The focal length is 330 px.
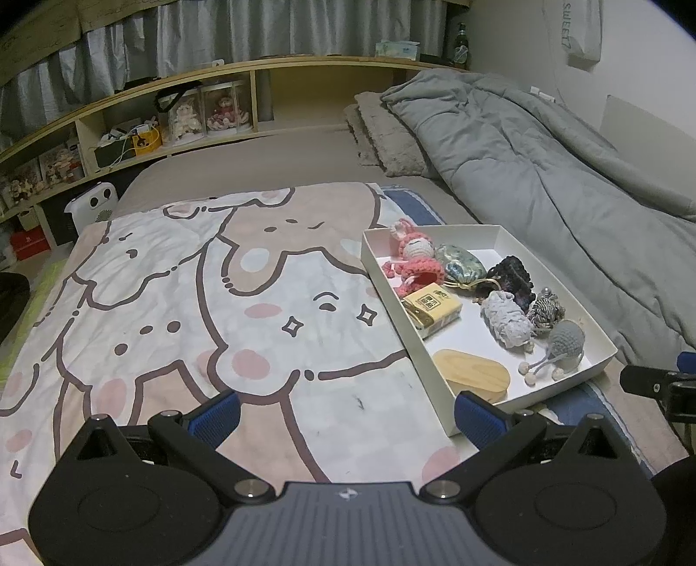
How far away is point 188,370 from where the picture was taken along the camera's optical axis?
0.34 metres

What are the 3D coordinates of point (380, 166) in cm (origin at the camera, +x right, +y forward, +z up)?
(9.7, 86.6, 43.7)

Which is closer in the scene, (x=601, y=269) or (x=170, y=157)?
(x=601, y=269)

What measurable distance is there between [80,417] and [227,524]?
0.36 metres

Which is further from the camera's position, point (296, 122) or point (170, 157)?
point (296, 122)

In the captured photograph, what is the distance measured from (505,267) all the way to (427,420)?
0.24 metres

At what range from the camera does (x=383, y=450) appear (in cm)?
28.4

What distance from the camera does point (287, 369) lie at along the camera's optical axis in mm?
351

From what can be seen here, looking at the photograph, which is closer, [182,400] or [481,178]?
[182,400]

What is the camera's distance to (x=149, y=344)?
35.9 cm

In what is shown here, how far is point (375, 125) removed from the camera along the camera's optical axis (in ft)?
2.78

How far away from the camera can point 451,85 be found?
733 millimetres

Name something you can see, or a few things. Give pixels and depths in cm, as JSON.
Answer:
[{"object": "cartoon blanket", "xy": [174, 305], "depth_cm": 41.5}, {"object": "pillow", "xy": [387, 139], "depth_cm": 81.9}]

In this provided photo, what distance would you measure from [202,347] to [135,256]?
0.29m

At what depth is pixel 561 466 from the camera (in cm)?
5.8

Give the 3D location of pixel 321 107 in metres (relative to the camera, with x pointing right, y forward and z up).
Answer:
(-0.112, 1.200, 0.916)

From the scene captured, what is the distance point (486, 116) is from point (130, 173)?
4.083 ft

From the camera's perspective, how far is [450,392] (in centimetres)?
27.6
